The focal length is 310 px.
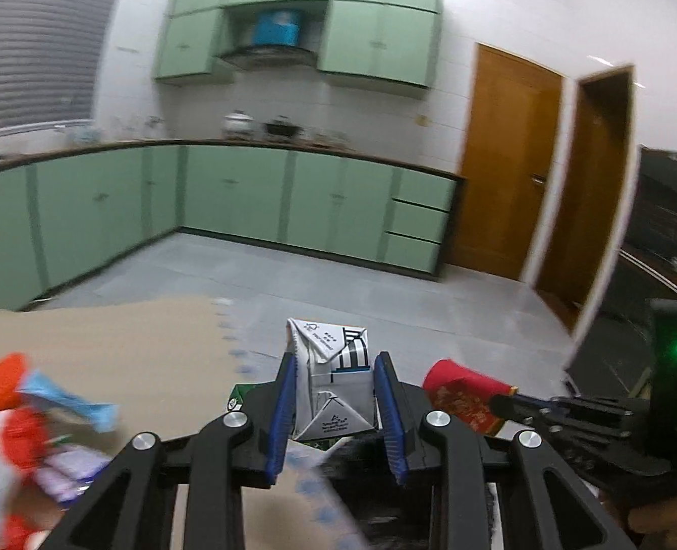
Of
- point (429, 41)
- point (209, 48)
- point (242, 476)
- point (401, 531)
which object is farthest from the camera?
point (209, 48)

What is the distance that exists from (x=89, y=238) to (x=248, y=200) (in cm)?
113.9

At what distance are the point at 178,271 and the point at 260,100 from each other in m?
1.611

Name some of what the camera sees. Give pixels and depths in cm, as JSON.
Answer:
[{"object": "flattened white milk carton", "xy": [330, 371], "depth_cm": 11.6}]

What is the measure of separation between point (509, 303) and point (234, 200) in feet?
7.049

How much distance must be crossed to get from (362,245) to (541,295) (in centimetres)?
160.8

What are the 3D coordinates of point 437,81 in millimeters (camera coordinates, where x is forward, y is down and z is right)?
(2020, -1546, 791)

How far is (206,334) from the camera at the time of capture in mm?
429

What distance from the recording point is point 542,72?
1.786 metres

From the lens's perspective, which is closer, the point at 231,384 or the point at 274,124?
the point at 231,384

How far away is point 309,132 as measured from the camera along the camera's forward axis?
1.967 m

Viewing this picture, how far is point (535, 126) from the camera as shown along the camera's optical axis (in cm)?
199.8

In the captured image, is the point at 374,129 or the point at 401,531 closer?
the point at 401,531

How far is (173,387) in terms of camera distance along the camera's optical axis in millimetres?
322

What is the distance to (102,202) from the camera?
4.472ft

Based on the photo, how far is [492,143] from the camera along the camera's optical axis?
213.0cm

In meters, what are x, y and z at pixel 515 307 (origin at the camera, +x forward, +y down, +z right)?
(1.963, 0.230, 1.283)

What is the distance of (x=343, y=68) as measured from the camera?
1738 mm
